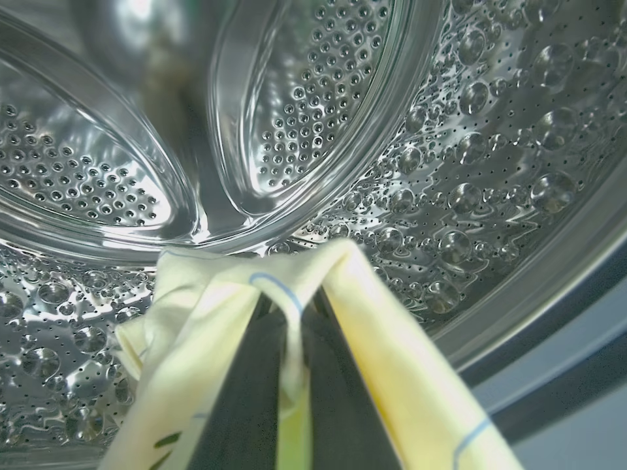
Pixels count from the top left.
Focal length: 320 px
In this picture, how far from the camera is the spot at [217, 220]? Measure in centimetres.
That's 37.6cm.
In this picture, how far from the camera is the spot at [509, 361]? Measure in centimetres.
That's 13.8cm.
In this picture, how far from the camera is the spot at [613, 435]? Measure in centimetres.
That's 10.6cm.
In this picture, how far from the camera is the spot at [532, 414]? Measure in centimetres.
That's 12.5cm.
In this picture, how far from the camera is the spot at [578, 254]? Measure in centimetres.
That's 12.8cm.
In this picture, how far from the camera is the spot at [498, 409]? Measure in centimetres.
That's 13.5cm.
